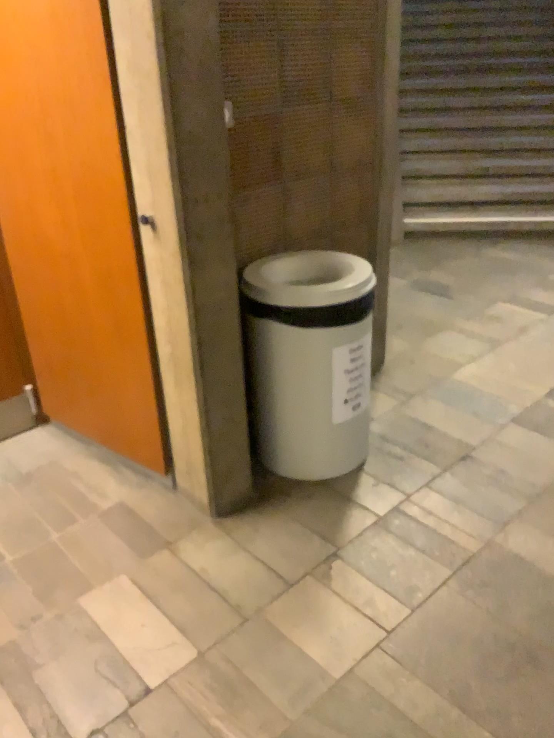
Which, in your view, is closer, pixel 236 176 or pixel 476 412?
pixel 236 176

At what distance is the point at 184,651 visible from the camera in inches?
64.3

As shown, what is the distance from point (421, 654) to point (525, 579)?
0.42 m

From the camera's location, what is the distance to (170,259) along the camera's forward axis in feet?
5.77

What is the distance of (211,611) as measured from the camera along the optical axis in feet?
5.74

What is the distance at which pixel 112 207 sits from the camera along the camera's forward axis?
1839mm

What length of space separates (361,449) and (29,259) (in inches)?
55.8

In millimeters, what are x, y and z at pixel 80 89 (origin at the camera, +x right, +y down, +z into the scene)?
(-544, -758, 1734)

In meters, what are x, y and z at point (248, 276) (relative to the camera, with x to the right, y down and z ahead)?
(-0.10, -0.30, 2.21)

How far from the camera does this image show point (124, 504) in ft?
7.17

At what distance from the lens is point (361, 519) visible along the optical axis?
2.07 metres

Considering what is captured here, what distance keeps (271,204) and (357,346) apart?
0.64m

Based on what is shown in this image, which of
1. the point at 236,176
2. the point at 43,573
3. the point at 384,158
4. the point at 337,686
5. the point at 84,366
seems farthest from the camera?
the point at 384,158

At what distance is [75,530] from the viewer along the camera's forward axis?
2.07m

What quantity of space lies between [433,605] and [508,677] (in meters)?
0.26

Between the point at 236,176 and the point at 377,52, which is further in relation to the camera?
the point at 377,52

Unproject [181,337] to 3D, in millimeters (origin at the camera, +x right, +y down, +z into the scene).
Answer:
(-277, -70, 1832)

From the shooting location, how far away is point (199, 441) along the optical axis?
1968mm

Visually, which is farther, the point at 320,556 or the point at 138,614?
the point at 320,556

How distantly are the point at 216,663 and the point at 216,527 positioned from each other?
0.52 meters

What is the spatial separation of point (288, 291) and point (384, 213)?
0.85m

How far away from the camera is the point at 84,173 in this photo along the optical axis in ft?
6.14

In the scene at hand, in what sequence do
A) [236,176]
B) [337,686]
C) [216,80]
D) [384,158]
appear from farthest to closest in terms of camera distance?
[384,158]
[236,176]
[216,80]
[337,686]
